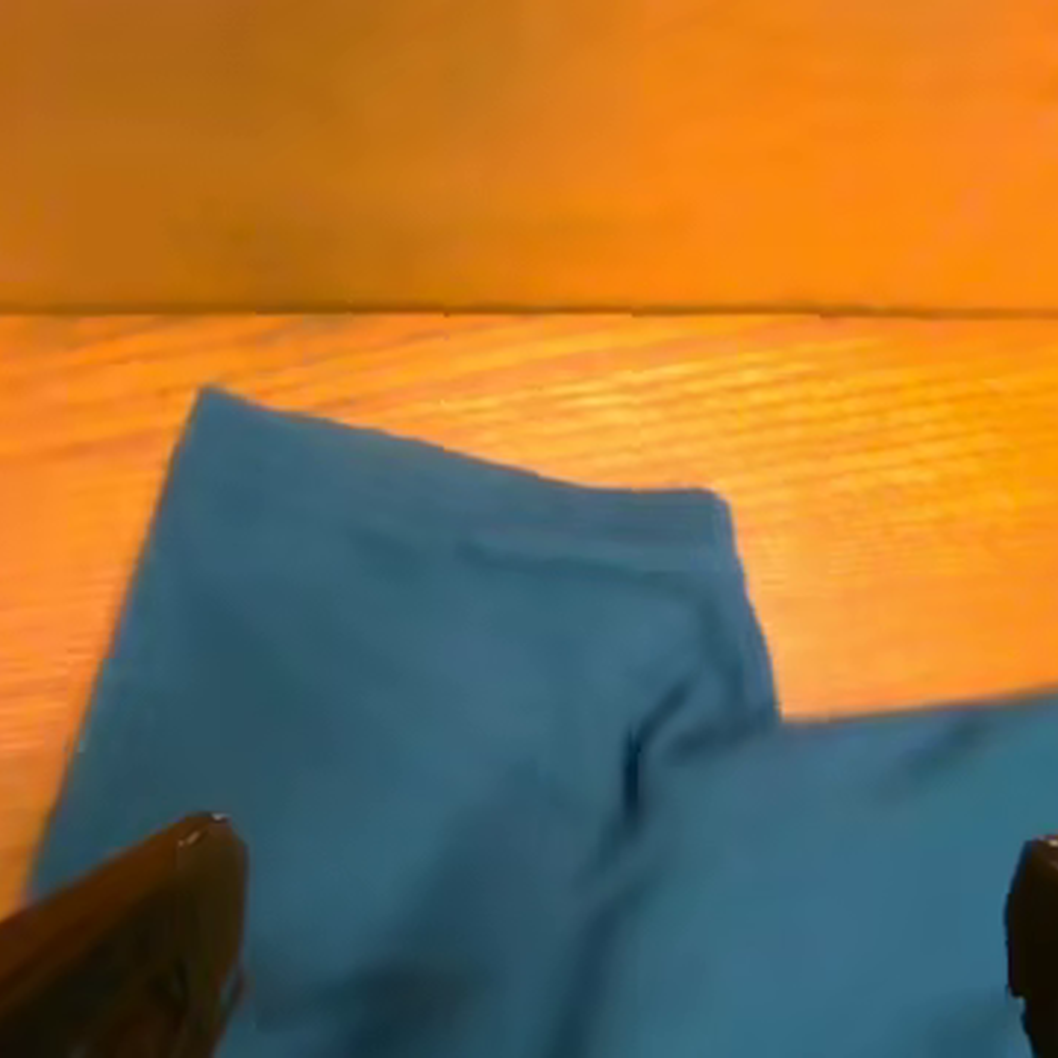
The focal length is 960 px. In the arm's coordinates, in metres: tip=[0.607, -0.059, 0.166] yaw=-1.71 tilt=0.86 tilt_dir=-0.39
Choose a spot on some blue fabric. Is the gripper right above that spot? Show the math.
Blue fabric: at (589, 865)
Spot straight below the gripper: (448, 884)
Error right in the picture ≈ 0.038 m
Error up in the picture ≈ 0.005 m
Picture right, in the arm's axes = (cos(yaw), sin(yaw)) = (cos(-1.71), sin(-1.71)) = (-0.139, -0.990)
Picture up, in the arm's axes = (-sin(yaw), cos(yaw)) = (0.990, -0.139)
Move = error right · picture right + error up · picture up = 0.038 · (-0.139, -0.990) + 0.005 · (0.990, -0.139) = (0.000, -0.038) m
Target = tip + move = (0.607, -0.059) + (0.000, -0.038) = (0.607, -0.097) m
Length of the move = √(0.000² + (-0.038)²) = 0.038 m
Lined up (within 0.02 m)? 0.038 ≥ 0.02, so no
